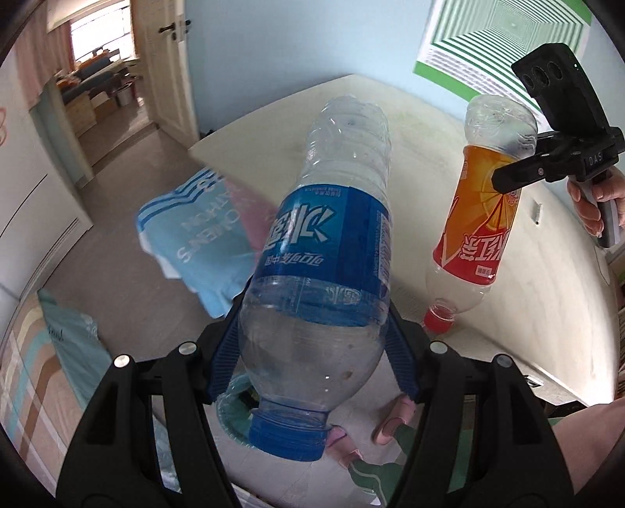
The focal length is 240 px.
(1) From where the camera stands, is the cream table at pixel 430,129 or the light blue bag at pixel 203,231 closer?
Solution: the cream table
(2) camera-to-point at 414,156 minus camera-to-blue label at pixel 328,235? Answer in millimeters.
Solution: 271 mm
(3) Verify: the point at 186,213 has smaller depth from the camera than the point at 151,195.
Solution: yes
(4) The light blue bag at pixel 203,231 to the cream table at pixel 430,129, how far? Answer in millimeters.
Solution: 608 mm
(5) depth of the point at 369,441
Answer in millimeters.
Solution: 662 mm
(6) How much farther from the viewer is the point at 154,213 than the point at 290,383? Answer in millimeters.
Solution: 527 mm
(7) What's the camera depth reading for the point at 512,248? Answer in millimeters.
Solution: 276 mm
